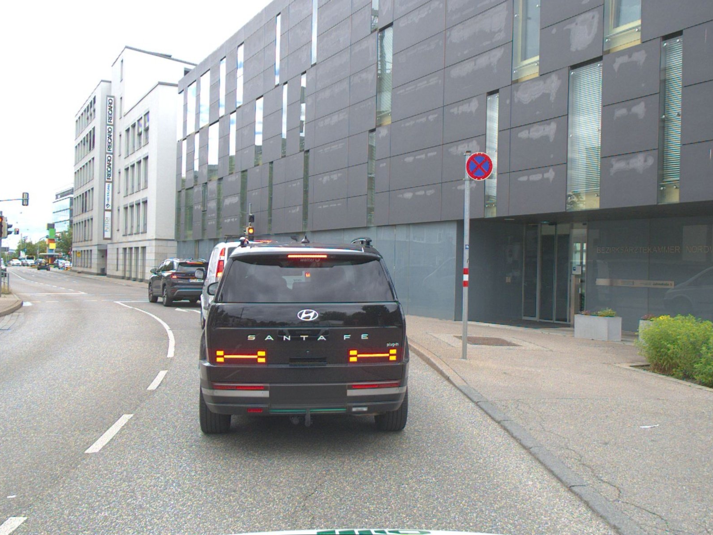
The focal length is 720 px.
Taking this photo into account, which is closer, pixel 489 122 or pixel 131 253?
pixel 489 122

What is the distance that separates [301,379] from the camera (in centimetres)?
575

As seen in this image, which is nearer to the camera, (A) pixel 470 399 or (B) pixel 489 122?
(A) pixel 470 399

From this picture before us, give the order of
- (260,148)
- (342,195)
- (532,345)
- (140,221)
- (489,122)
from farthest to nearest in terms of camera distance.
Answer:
(140,221), (260,148), (342,195), (489,122), (532,345)

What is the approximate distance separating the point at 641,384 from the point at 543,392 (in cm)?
170

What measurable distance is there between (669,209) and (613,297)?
13.0 feet

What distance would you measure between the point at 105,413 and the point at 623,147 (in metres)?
12.1

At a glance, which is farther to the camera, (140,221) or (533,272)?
(140,221)

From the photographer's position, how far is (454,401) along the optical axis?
26.7 feet

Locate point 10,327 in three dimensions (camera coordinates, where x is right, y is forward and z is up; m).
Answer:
(-8.82, 18.11, -1.45)

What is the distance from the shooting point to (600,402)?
8.07m

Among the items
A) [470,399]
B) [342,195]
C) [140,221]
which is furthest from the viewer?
[140,221]

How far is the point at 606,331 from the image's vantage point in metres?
15.9

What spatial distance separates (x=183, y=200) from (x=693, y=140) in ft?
124

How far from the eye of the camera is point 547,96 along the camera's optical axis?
17.5m

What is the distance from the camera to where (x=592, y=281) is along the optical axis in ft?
65.2

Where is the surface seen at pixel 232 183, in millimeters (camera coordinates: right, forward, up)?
(-6653, 38321, 4267)

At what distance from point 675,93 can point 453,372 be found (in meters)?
8.21

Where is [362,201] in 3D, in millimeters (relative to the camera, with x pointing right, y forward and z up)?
(229, 25552, 2221)

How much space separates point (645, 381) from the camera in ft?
31.9

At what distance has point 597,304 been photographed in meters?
19.7

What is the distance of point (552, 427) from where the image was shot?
264 inches

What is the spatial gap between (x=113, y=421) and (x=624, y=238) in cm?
1542
